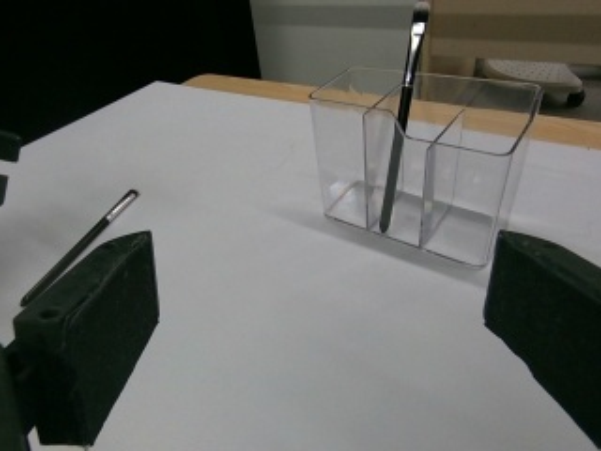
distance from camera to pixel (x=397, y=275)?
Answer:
27.3 centimeters
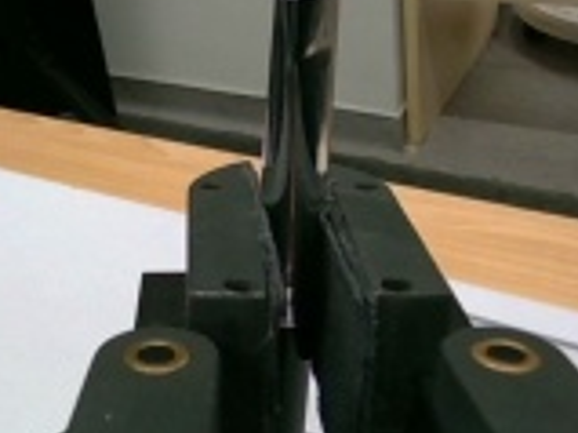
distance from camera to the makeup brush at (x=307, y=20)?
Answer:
8.9 centimeters
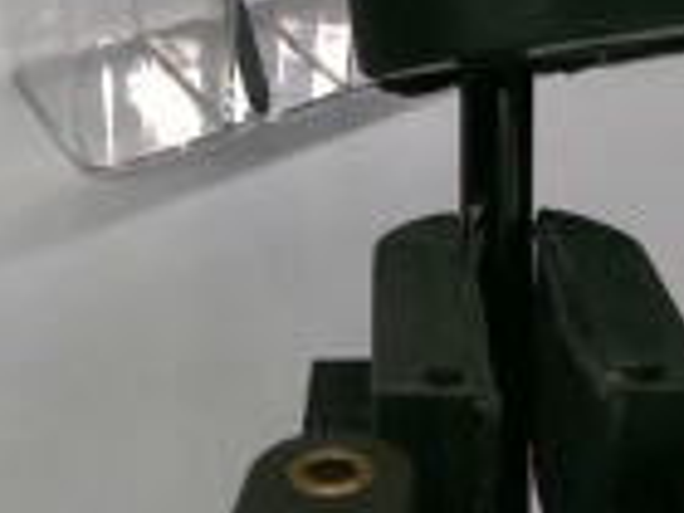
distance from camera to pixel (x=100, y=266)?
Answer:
26.9 centimeters
